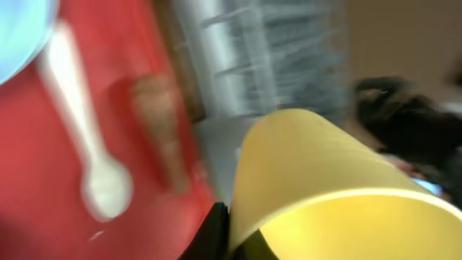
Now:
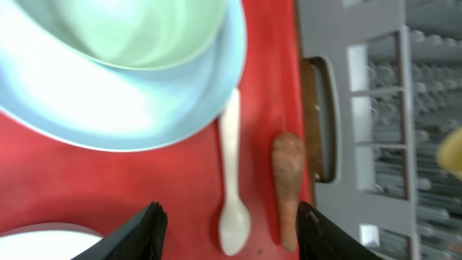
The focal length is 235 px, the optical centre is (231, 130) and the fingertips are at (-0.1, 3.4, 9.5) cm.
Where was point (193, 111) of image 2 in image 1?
out of view
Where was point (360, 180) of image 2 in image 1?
[231, 107]
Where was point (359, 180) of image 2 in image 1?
[230, 107]
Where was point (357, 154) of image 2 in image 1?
[226, 83]
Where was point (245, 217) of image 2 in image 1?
[121, 172]
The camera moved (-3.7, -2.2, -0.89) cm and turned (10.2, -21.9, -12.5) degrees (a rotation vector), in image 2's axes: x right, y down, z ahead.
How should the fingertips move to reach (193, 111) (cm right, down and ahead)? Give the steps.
In image 1: out of view, so can't triangulate
Depth ≈ 18.4 cm
Right of the camera = (x − centre x) × depth / focal length = (193 − 231) × 18.4 / 235 = -3.0 cm
Down from the camera = (y − centre y) × depth / focal length = (111 − 130) × 18.4 / 235 = -1.5 cm
Offset = (right, down, depth) − fingertips = (-3.0, -1.5, 18.4) − (-0.1, 3.4, 9.5) = (-2.9, -4.9, 8.9) cm
Between the fingers? no
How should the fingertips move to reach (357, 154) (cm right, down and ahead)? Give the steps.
In image 1: (226, 83)
Lens distortion: small
With the camera's turn undone = (226, 83) rotated by (-10.2, 21.9, 12.5) degrees = (325, 134)
Disparity in x = 325 − 357 = -32 px
Pixels from centre = 325 − 231 = 94 px
Depth = (focal length × move right − pixels from centre × move ahead) / disparity = (235 × (-3.7) − 94 × (-0.89)) / (-32) = (-869.5 − (-83.66)) / (-32) = -785.84 / (-32) = 24.6 cm
Right of the camera = (x − centre x) × depth / focal length = (357 − 231) × 24.6 / 235 = 13.2 cm
Down from the camera = (y − centre y) × depth / focal length = (154 − 130) × 24.6 / 235 = 2.5 cm
Offset = (right, down, depth) − fingertips = (13.2, 2.5, 24.6) − (-0.1, 3.4, 9.5) = (13.3, -0.9, 15.1) cm
Between the fingers? no
